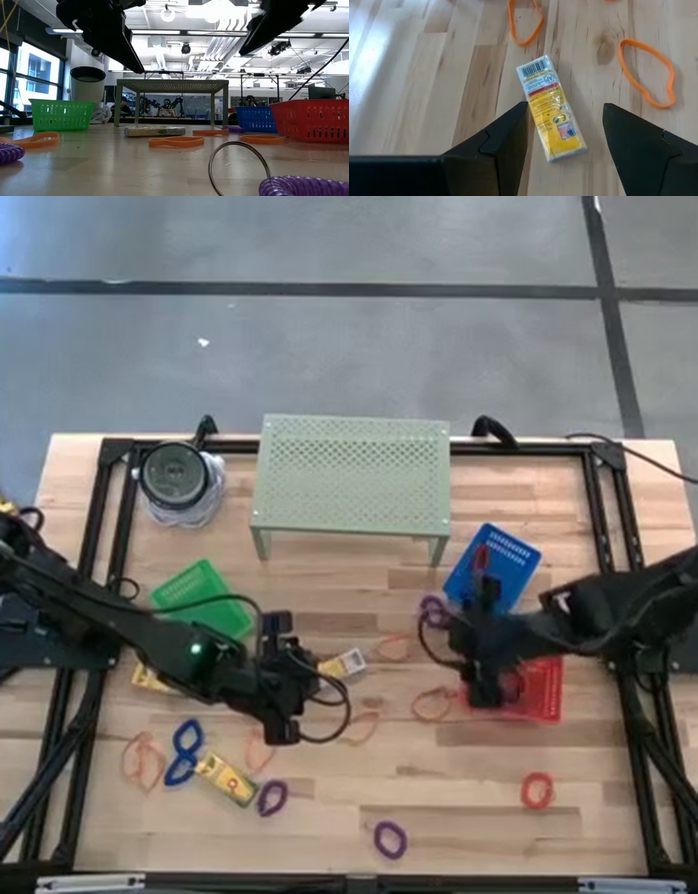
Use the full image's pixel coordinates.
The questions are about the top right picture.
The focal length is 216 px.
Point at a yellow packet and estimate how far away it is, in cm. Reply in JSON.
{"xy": [551, 106], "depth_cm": 19.9}
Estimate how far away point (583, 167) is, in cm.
18.9
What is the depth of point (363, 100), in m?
0.271
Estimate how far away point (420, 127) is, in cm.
23.9
